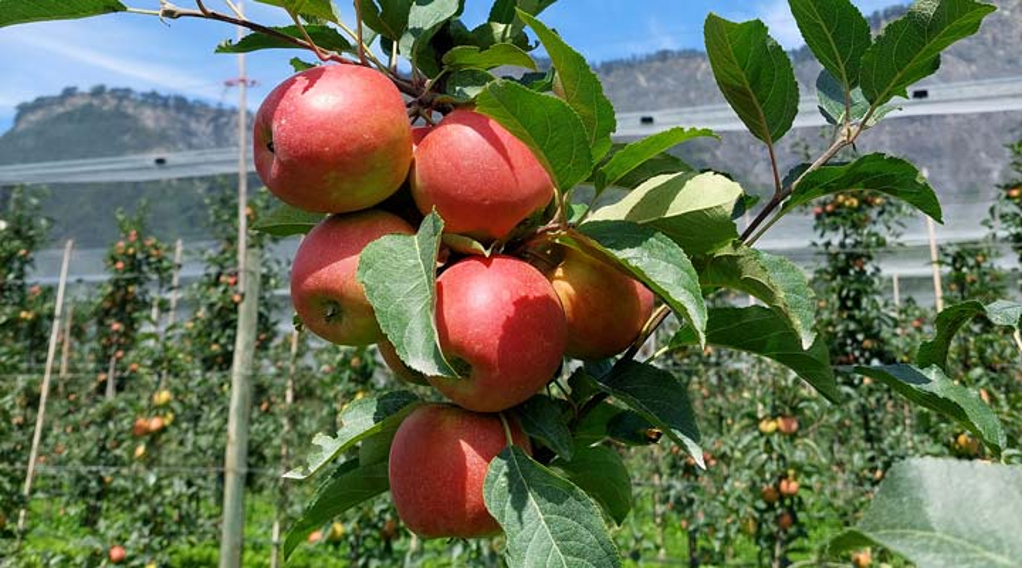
Question: I want to know how far the spot at column 494, row 362 is from the green leaf seen at column 408, row 294.
A: 6.4 cm
B: 3.3 cm
Answer: A

Question: Roughly how far is the apple cluster seen at column 476, row 296 from the ripe red apple seen at column 332, row 139 in the actual scene?
A: 21.3 cm
B: 10.6 cm
C: 42.8 cm
D: 5.3 cm
Answer: B

Question: Find the depth of the green leaf seen at column 408, row 294.
A: 98.5 cm
B: 62.4 cm
Answer: B

Question: What depth does the camera see the spot at column 494, row 362 at?
A: 7.6 cm
B: 15.6 cm
C: 65.9 cm
D: 32.0 cm
Answer: C

Question: How much distance lies between the spot at column 636, row 208 and the spot at column 423, row 266, point to point?
A: 29.7 cm
B: 13.9 cm
Answer: B

Question: the camera and the ripe red apple seen at column 332, row 139 less than 100 cm apart?
A: No
B: Yes
Answer: B

Question: the depth at the apple cluster?
A: 142.7 cm
B: 66.0 cm
Answer: B

Question: What's the depth to the spot at column 636, row 208?
A: 205.8 cm
B: 120.8 cm
C: 41.6 cm
D: 70.9 cm
Answer: D

